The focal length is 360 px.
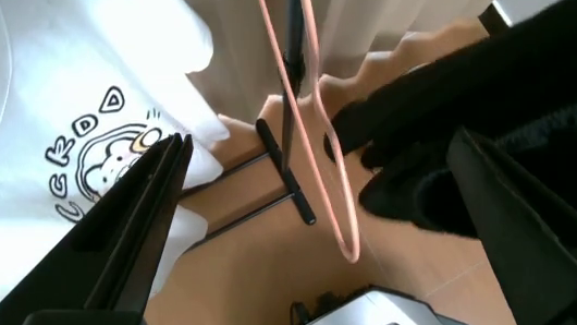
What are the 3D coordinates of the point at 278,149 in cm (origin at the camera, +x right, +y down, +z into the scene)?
(-3.5, -4.4, 122.1)

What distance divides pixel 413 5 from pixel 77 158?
99.9 cm

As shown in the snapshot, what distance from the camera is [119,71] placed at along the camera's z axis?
1.281ft

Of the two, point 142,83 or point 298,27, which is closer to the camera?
point 298,27

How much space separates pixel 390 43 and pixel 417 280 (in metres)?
0.825

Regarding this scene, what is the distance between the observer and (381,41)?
122.5 centimetres

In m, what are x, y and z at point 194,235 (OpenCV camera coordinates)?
(-0.216, 0.166, 0.823)

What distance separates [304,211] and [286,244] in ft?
0.417

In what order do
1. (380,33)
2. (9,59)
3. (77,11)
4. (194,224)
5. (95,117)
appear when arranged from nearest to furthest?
(9,59) < (77,11) < (95,117) < (194,224) < (380,33)

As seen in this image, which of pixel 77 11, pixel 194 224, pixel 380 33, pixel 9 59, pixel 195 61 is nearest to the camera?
pixel 9 59

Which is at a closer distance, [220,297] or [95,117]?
[95,117]

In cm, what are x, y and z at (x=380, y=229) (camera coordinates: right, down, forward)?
(31.2, 22.6, 120.3)

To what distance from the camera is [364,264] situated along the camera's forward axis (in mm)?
1177

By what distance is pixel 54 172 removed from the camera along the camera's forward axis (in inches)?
14.62

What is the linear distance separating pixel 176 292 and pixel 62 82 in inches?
38.12

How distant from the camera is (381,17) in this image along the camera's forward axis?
0.901m

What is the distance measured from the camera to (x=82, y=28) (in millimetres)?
326

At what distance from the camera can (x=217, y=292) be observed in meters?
1.150

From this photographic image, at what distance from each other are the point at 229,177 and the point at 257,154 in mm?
125

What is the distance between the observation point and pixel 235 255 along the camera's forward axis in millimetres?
1174

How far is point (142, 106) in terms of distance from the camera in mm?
448

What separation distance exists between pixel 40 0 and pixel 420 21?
1.227 meters
